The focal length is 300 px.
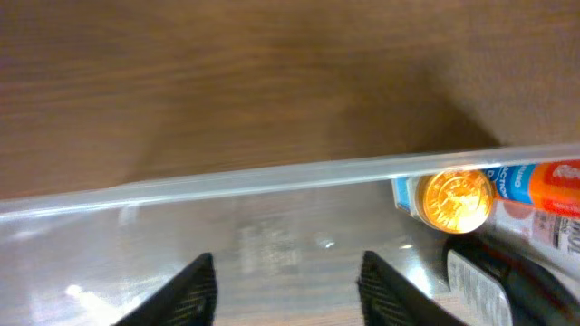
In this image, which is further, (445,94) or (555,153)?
(445,94)

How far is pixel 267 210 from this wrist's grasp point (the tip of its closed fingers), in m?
0.128

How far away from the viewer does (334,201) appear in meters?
0.223

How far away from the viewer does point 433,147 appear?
0.220 meters

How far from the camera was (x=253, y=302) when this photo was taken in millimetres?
230

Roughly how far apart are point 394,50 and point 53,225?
28.6 centimetres

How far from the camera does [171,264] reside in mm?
225

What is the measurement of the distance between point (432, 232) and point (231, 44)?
20.6 cm

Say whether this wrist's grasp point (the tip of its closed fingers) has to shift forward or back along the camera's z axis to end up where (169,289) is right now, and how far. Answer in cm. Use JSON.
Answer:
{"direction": "back", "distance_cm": 2.6}

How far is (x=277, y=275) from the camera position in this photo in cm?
22.8

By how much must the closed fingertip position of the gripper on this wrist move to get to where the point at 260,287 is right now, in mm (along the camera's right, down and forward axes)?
(-23, 63, 133)

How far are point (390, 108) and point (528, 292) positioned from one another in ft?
0.451

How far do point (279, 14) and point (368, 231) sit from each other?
172 mm

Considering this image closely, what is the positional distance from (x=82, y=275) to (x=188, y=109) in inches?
6.03

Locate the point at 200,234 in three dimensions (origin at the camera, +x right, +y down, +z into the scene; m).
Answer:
(-0.068, 0.054, 0.223)

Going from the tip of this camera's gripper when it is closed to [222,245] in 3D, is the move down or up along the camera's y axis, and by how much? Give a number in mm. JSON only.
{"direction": "down", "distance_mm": 29}

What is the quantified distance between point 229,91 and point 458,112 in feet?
0.556

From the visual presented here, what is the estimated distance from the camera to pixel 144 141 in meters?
0.215

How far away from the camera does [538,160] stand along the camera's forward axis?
0.407 feet

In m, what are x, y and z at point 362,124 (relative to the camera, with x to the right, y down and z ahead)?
(0.053, -0.029, 0.217)

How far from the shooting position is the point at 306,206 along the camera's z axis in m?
0.223

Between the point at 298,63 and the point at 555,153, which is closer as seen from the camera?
the point at 555,153

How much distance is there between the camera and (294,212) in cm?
22.3

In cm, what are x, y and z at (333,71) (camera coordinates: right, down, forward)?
(3.1, -6.7, 21.3)
